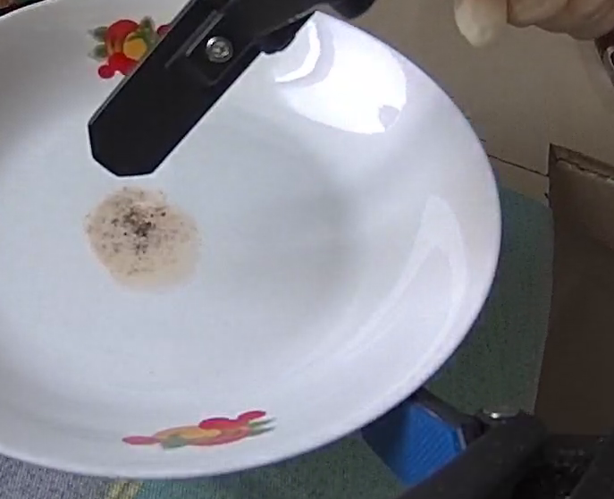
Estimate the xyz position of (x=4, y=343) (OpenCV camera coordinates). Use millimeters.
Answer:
(-69, 23, 141)

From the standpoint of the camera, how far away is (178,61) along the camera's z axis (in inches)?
5.07

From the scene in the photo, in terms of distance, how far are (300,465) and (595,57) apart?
15.29 inches

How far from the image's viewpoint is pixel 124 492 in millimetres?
184

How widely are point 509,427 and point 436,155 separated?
0.093 meters

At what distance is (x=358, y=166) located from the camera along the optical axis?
0.189 m

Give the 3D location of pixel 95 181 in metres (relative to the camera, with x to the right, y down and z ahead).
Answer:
(-0.061, -0.019, 0.185)

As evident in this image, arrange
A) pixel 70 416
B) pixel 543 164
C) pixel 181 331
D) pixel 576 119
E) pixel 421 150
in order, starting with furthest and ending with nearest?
pixel 576 119 > pixel 543 164 > pixel 421 150 > pixel 181 331 > pixel 70 416

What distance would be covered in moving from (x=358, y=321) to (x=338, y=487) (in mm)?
71

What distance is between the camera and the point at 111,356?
14.8 cm

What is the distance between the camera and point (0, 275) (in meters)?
0.155

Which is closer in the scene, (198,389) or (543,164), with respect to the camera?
(198,389)

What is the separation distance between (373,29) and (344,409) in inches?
13.36

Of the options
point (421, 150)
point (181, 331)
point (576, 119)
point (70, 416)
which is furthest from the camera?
point (576, 119)

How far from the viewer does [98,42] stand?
208 millimetres

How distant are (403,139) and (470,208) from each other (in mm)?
36

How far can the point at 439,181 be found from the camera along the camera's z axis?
169 millimetres

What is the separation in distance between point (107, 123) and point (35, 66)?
0.268ft

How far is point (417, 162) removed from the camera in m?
0.178

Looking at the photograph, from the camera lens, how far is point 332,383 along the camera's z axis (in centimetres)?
13.9

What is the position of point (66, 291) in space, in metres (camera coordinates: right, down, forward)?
(-0.059, 0.011, 0.157)

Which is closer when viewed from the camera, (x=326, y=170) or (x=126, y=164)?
(x=126, y=164)
